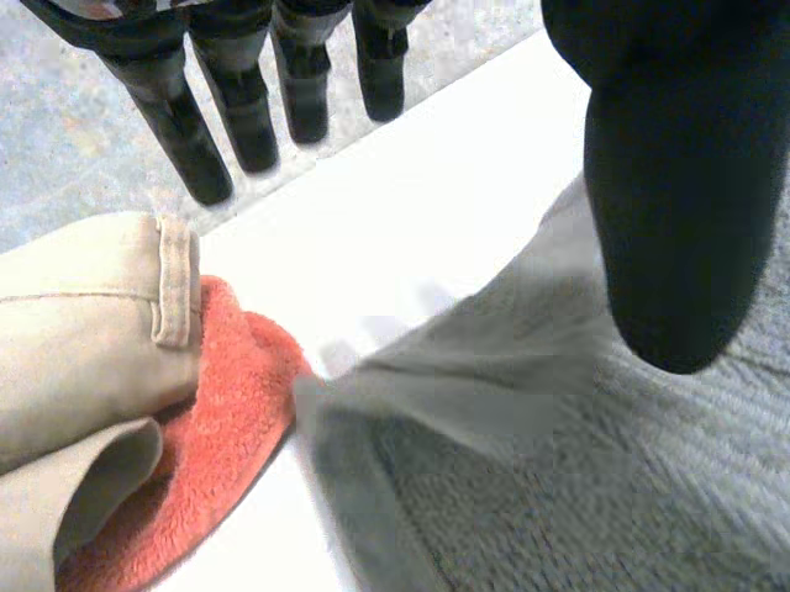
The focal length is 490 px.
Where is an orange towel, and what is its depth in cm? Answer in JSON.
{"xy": [224, 434], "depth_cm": 17.0}
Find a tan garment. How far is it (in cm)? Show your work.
Pixel: (100, 296)
Edges: (100, 216), (100, 527)
Apparent span = 527 - 216 = 311 px
Physical span: about 11.5 cm
Depth = focal length * physical span / apparent span = 490 * 11.5 / 311 = 18.1 cm
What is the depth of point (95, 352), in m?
0.169
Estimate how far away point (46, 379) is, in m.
0.159
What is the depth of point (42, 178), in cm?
50.0
